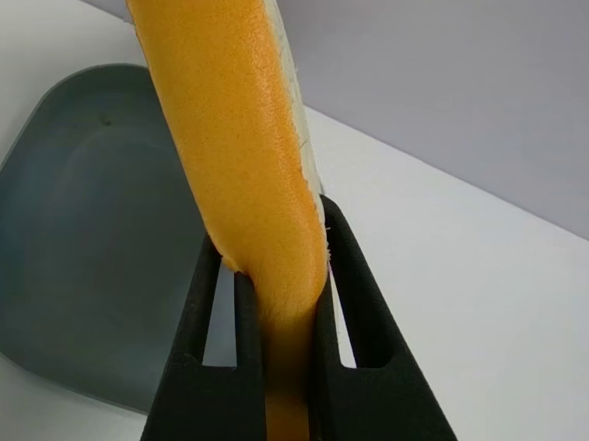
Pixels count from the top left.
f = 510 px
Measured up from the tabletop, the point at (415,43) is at 70 millimetres.
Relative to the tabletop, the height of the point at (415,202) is 0 millimetres.
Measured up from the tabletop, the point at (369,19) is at 69 millimetres.
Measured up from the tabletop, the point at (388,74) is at 47 millimetres.
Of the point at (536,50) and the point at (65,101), the point at (65,101) is lower.
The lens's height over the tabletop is 210 millimetres.
